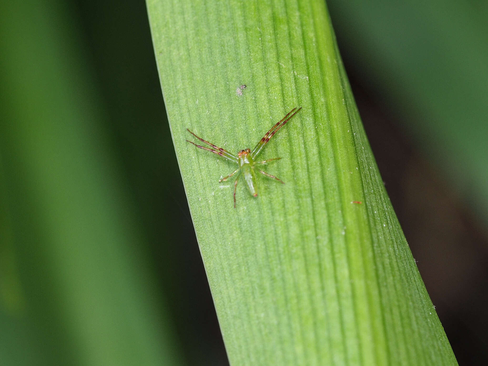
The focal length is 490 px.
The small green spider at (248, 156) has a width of 0.5 inches.
